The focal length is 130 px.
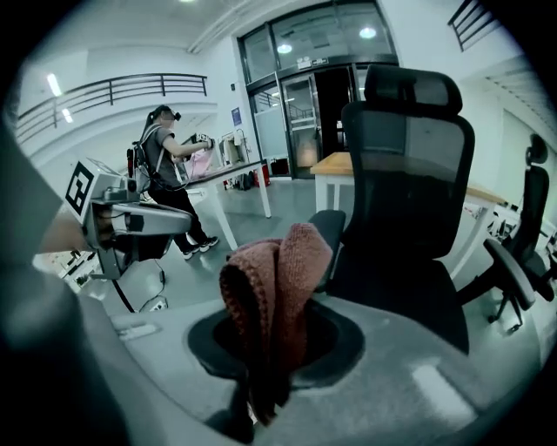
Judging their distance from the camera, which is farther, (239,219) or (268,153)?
(268,153)

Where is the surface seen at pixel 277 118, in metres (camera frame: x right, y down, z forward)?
(-0.061, -2.498, 2.600)

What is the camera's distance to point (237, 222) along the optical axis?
1.84 m

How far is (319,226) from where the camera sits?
0.28 meters

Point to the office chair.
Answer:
[408,200]

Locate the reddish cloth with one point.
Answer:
[277, 279]

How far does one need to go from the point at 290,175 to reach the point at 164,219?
11.230ft

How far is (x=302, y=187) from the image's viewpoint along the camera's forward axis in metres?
2.66

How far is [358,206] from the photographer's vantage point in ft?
1.44

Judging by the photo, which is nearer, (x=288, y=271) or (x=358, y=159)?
(x=288, y=271)

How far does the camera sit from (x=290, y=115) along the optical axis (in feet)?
8.07

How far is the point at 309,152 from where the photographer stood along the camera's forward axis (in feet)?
9.10

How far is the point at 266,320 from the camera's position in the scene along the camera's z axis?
7.2 cm

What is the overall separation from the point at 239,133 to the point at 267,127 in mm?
702

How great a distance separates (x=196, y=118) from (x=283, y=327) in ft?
16.95

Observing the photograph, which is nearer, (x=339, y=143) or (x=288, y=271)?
(x=288, y=271)

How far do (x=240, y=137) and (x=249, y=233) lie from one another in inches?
106.02

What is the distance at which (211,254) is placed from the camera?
1.33 m

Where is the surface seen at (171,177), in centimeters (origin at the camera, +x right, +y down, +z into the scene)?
(-94.9, -41.8, 92.9)
